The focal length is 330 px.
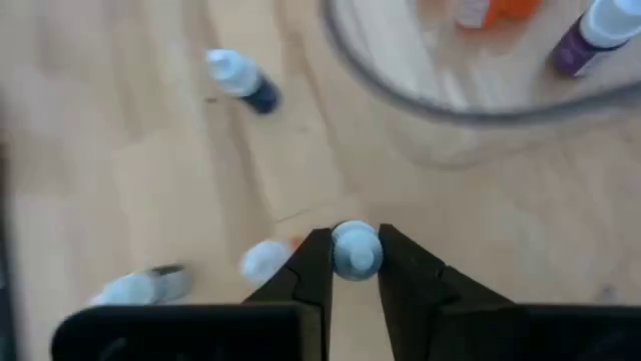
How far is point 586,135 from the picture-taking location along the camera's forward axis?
0.14 meters

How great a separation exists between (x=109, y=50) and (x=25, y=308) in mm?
177

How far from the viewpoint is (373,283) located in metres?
0.15

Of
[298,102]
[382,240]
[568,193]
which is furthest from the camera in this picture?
[298,102]

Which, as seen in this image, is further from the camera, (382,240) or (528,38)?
(528,38)

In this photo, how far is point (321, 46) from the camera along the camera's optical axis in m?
0.17

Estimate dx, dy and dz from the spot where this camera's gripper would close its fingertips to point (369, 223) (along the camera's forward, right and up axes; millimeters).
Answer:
(46, 12, -1)

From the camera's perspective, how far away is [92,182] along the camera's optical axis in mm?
205

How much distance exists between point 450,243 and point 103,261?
0.648 feet

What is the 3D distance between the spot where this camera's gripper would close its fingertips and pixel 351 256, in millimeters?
21

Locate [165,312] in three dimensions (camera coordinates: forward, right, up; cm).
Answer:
(3.5, -1.7, -1.4)

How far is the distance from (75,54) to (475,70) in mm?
258

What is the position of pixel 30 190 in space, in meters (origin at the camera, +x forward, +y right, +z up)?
(0.218, -0.199, -0.005)

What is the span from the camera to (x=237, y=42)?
18.9 cm

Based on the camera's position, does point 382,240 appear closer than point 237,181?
Yes

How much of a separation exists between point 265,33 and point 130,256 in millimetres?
152

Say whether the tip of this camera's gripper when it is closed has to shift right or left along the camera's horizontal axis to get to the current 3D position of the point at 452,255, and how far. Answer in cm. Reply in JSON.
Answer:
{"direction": "right", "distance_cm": 4.8}

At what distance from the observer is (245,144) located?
0.18 metres

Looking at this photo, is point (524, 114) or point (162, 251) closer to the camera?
point (524, 114)

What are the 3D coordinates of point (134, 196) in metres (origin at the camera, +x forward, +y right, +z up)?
(0.194, -0.113, -0.008)

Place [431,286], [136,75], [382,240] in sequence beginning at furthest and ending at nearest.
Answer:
1. [136,75]
2. [382,240]
3. [431,286]

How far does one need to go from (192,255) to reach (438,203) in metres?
0.13

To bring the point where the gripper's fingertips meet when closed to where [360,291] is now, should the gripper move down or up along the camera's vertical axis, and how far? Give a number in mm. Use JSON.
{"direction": "down", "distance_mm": 33}

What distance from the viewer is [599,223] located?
13.1 cm

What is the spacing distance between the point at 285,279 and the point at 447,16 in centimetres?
15.5

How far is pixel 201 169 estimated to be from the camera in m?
0.18

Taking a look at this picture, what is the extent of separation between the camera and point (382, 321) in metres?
0.15
